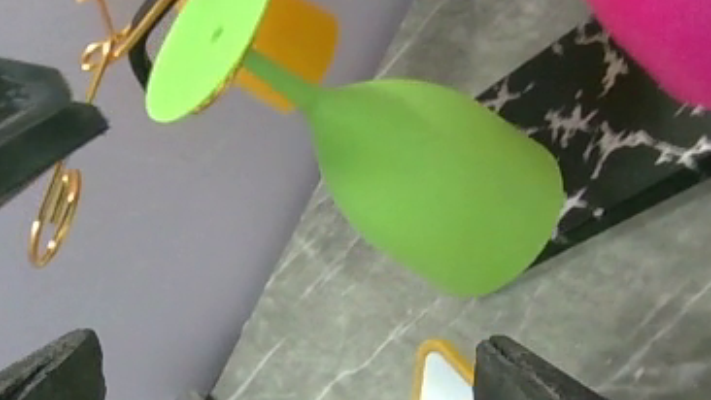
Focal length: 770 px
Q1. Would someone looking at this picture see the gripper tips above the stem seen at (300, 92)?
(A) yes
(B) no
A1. (B)

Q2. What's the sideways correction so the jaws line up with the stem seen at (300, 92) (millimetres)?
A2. left 4 mm

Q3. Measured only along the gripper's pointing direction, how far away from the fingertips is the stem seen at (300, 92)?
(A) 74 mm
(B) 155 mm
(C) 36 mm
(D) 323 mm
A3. (B)

